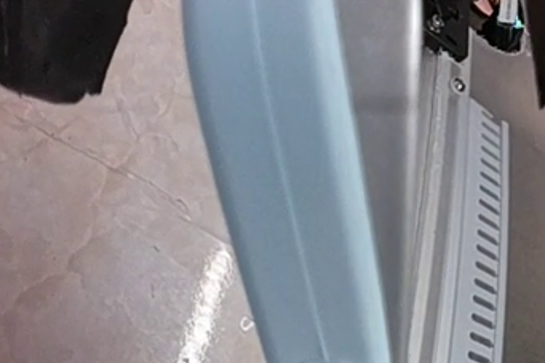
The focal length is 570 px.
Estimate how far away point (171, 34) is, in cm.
25.3
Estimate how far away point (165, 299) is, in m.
0.201
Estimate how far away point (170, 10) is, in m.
0.258
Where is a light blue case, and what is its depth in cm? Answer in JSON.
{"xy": [259, 8], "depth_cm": 3.6}
